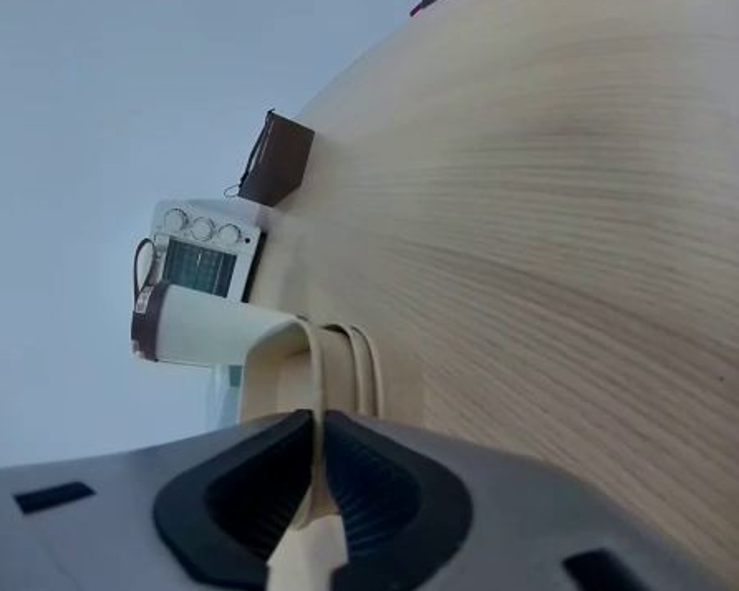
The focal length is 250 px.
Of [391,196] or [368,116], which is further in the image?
[368,116]

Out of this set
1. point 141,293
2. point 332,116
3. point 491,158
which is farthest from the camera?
point 332,116

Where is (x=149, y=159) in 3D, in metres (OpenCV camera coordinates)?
(-0.642, -0.418, 0.509)

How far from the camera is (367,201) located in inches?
9.79

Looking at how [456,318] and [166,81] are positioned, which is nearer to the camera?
[456,318]

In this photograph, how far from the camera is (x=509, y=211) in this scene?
0.422ft

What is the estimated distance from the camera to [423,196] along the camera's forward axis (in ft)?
0.610

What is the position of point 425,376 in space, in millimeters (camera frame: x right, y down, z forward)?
(36, 51, 156)

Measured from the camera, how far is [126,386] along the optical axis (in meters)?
0.655

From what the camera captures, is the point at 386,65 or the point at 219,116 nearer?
the point at 386,65

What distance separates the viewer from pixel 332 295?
0.266m

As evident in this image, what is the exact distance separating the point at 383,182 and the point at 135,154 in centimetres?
80.8

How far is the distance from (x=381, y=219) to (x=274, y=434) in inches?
7.55

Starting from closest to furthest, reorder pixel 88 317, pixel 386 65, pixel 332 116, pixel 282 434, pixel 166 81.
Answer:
pixel 282 434
pixel 386 65
pixel 332 116
pixel 166 81
pixel 88 317

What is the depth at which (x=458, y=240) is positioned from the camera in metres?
0.153

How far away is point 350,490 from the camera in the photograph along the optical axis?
0.081 m

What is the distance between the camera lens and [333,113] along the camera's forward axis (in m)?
0.384

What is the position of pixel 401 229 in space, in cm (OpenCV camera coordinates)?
(2.7, -5.3, 19.9)

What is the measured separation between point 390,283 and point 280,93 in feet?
2.788

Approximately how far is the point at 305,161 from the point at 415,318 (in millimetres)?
412

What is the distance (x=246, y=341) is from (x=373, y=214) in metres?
0.185

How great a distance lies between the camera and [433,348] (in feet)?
0.511

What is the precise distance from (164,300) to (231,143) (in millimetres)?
692
